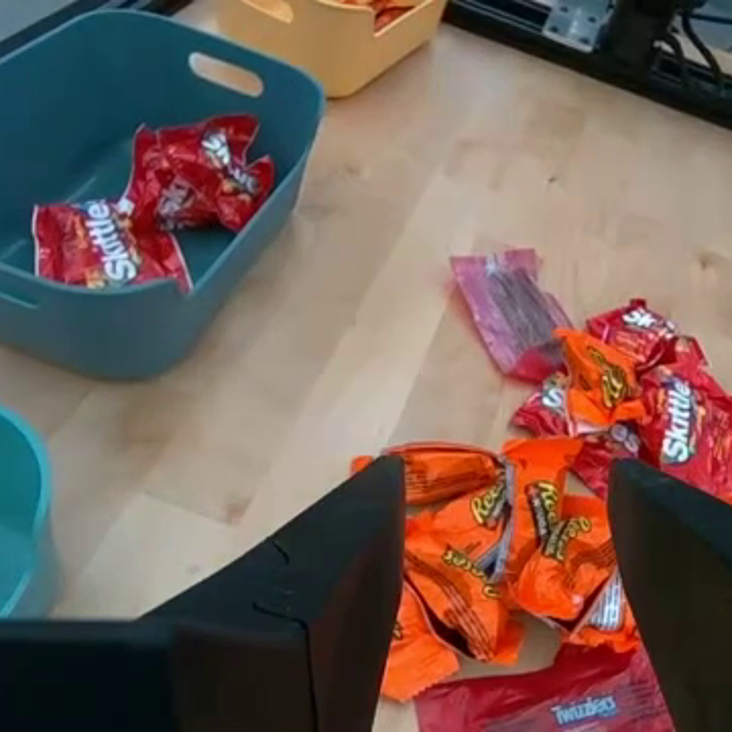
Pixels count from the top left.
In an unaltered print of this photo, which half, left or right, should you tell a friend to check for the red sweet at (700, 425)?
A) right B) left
A)
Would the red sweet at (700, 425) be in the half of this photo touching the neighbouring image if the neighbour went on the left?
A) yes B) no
B)
